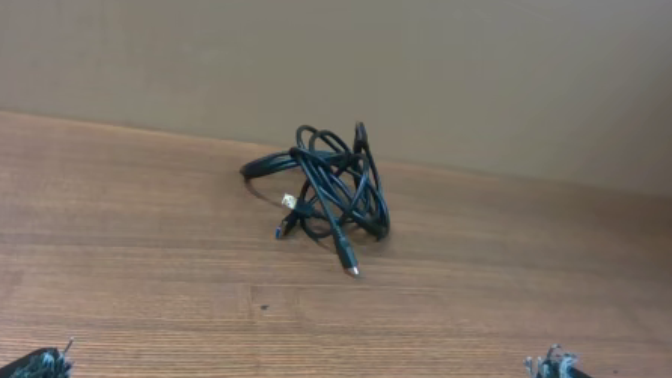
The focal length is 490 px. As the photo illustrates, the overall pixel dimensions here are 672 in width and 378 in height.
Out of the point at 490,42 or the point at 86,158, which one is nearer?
the point at 86,158

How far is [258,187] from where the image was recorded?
1.713ft

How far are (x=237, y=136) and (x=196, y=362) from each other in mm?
368

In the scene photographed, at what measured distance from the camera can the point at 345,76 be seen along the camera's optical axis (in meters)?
0.619

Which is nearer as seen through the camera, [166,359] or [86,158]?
[166,359]

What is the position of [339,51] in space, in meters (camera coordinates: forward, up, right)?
(0.601, 0.166, 0.004)

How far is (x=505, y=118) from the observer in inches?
27.76

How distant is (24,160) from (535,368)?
0.490 metres

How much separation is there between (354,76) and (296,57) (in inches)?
3.11

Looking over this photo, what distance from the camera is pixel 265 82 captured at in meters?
0.597

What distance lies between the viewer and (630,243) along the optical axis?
0.641 m

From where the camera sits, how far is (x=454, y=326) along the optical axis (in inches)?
15.82

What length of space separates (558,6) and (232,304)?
21.83 inches

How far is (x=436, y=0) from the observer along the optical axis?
59.9cm

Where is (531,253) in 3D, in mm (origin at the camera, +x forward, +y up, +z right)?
(546, -71, 213)

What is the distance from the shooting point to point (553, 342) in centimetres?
41.6

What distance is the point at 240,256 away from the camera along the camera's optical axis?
409 mm

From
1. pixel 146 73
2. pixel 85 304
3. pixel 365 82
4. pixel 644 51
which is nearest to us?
pixel 85 304

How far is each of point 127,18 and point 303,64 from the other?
0.204 metres

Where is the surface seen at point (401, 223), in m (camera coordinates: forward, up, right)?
(0.534, -0.038, 0.070)

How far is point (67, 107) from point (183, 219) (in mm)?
244

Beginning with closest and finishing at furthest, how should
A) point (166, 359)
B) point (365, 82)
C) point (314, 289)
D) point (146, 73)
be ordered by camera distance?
point (166, 359) < point (314, 289) < point (146, 73) < point (365, 82)

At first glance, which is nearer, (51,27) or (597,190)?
(51,27)
